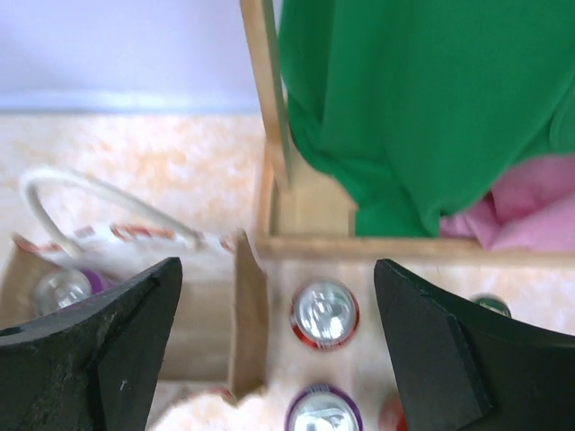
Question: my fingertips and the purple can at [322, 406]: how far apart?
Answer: 21.3 cm

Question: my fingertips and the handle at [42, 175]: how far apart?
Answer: 18.8 cm

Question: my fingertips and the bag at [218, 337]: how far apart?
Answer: 30.2 cm

